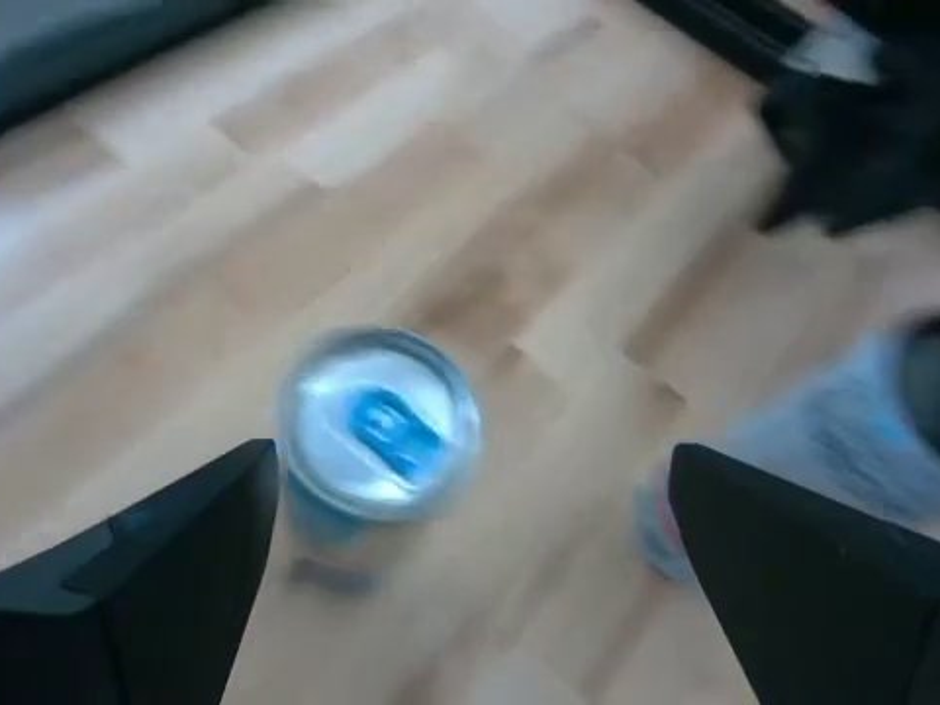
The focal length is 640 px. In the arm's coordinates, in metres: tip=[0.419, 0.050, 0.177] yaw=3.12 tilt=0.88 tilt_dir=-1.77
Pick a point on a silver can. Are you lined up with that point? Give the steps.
Silver can: pixel (380, 427)
Going straight down, the gripper lands at: (355, 612)
Gap right in the image ≈ -0.011 m (measured parallel to the ground, though from here the point appears right of the landing spot)
Gap up in the image ≈ 0.026 m
Image right, in the arm's axes = (cos(yaw), sin(yaw)) = (cos(3.12), sin(3.12)) = (-1.000, 0.022)
Image up, in the arm's axes = (-sin(yaw), cos(yaw)) = (-0.022, -1.000)
Move = gap right · image right + gap up · image up = -0.011 · (-1.000, 0.022) + 0.026 · (-0.022, -1.000) = (0.010, -0.026) m
New position = tip + move = (0.419, 0.050) + (0.010, -0.026) = (0.429, 0.024) m
Length of the move = √(0.010² + (-0.026)²) = 0.028 m
Lined up (within 0.02 m)? 0.028 ≥ 0.02, so no
